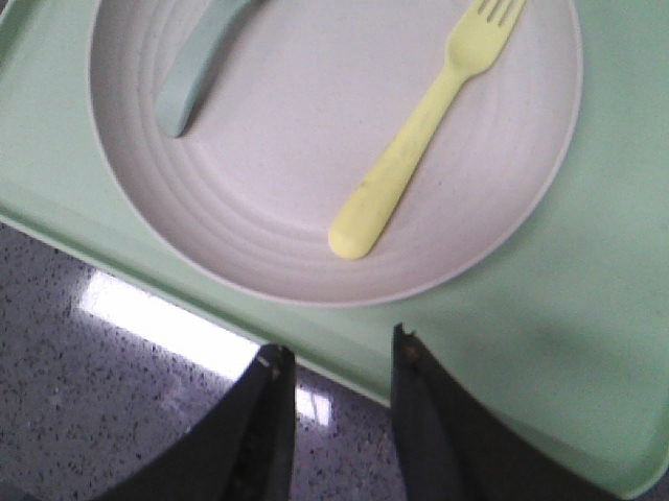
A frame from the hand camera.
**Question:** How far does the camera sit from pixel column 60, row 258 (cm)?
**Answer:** 25.9

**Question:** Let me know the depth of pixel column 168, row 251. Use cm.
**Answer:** 25.4

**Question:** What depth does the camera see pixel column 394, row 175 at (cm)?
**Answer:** 24.4

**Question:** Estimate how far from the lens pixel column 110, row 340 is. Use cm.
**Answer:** 25.3

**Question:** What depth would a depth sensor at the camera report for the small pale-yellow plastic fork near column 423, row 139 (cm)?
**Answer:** 24.8

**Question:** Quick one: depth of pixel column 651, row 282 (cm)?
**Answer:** 24.5

